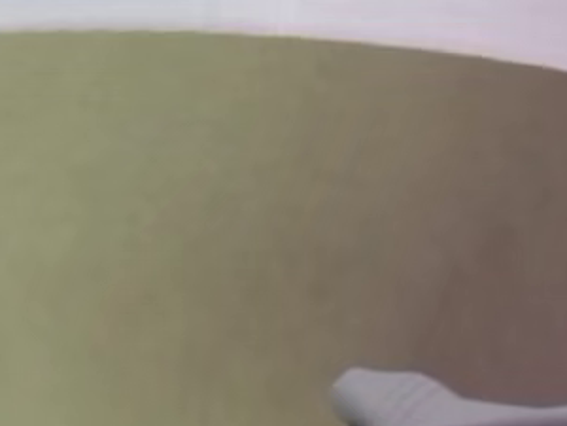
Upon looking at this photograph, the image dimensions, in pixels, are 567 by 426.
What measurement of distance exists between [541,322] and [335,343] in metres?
0.051

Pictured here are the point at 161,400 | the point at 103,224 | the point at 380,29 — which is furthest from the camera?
the point at 380,29

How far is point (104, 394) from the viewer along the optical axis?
0.142 metres

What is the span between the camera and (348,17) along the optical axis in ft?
0.666

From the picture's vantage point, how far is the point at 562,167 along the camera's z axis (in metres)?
0.171

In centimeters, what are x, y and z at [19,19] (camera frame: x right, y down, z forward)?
(-9.2, -6.7, 20.5)

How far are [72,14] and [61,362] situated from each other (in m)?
0.118

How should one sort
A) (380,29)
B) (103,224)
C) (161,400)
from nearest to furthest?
(161,400) < (103,224) < (380,29)

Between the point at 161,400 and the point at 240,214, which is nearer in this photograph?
the point at 161,400

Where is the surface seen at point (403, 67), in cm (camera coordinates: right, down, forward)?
(3.5, -4.3, 18.8)

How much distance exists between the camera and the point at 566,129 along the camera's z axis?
0.584ft

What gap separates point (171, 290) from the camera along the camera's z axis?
154 millimetres

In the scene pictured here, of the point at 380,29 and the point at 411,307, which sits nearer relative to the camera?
the point at 411,307

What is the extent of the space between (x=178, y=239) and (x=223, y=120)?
0.037 metres

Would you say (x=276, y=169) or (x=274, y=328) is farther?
(x=276, y=169)

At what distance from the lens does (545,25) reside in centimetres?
20.0

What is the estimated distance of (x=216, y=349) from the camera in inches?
5.80

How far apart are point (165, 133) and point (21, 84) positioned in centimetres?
5.3

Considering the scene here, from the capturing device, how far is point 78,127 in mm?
178

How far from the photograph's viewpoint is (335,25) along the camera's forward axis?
0.201 metres

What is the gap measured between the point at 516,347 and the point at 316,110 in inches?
3.27

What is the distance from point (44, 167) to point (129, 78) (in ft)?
0.119

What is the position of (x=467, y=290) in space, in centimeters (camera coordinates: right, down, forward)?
(4.5, 1.9, 15.4)
